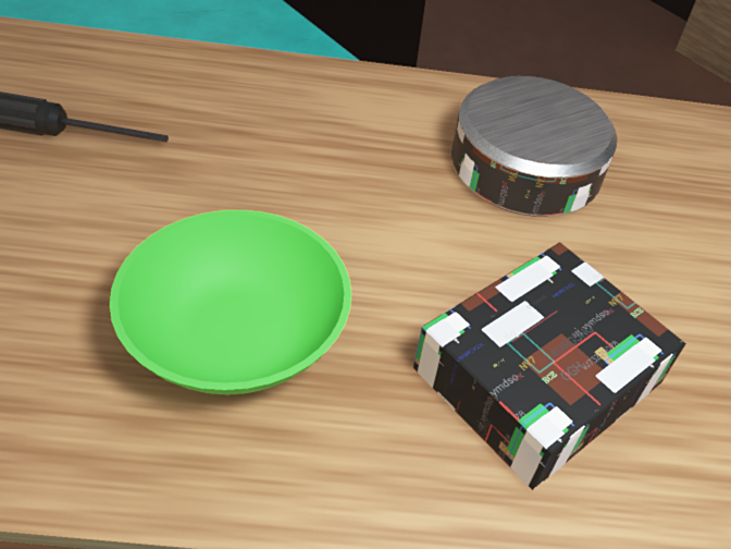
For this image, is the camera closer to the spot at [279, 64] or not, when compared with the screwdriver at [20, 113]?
Nope
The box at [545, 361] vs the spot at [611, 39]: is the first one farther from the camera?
Nope
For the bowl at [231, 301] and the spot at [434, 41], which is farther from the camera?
Comparing how far the bowl at [231, 301] and the spot at [434, 41] are from the camera, the farther is the spot at [434, 41].
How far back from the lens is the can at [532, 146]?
The distance from the camera to the can at [532, 146] comes out to 0.387 meters.
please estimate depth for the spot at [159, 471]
In camera coordinates, the spot at [159, 471] has a depth of 0.294 meters.
